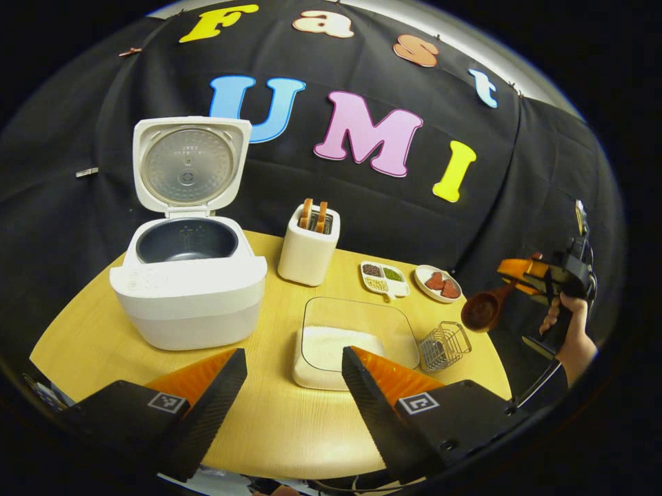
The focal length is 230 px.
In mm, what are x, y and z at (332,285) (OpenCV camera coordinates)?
(5, 118, 604)

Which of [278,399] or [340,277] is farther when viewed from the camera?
[340,277]

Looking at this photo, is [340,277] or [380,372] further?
[340,277]

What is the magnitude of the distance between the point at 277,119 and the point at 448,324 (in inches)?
34.99

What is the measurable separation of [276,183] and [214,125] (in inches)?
15.40

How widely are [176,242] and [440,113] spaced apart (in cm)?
94.8

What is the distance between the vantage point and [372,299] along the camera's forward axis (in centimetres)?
59.4

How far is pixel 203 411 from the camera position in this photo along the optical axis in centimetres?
5.8

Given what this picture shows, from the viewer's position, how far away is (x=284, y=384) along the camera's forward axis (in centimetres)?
30.6

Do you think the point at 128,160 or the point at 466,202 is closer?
the point at 128,160

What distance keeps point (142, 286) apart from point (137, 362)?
8.28 inches

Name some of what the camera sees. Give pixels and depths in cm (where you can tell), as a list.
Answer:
- rice cooker [188, 293]: 21.4 cm
- table [276, 427]

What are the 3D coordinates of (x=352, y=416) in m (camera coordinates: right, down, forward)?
(0.055, 0.325, 0.273)

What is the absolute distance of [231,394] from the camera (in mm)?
97

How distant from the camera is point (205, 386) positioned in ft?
0.258

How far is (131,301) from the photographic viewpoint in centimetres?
17.6

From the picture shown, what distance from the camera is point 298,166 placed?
0.694 m

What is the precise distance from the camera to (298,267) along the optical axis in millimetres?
525
